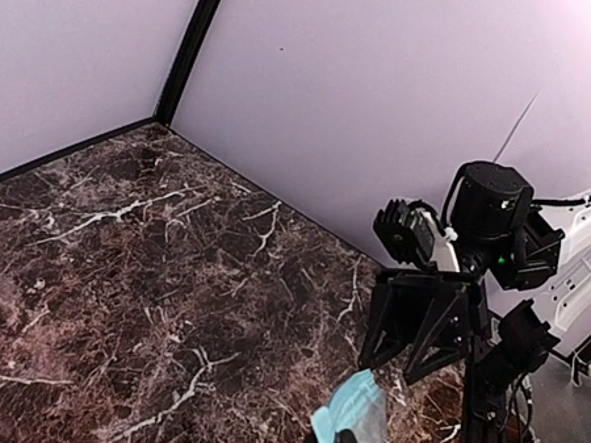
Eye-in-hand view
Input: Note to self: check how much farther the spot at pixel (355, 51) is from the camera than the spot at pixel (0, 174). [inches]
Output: About 7.3 inches.
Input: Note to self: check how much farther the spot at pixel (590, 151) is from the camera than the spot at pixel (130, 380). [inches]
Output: About 9.5 inches.
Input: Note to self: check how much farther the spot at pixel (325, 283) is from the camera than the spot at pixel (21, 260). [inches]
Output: About 9.1 inches.
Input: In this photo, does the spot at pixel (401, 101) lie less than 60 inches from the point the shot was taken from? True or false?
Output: True.
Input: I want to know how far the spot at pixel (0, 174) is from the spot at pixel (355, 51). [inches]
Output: About 23.8 inches.
